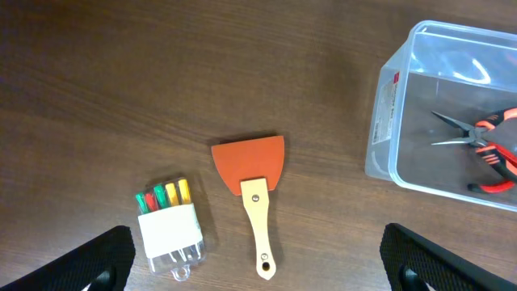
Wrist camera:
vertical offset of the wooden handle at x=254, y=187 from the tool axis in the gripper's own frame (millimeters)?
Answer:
129 mm down
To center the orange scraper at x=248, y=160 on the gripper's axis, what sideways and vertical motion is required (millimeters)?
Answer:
15 mm to the left and 101 mm down
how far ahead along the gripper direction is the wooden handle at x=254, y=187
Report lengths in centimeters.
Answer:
about 22 cm
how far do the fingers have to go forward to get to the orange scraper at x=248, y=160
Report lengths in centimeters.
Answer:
about 24 cm
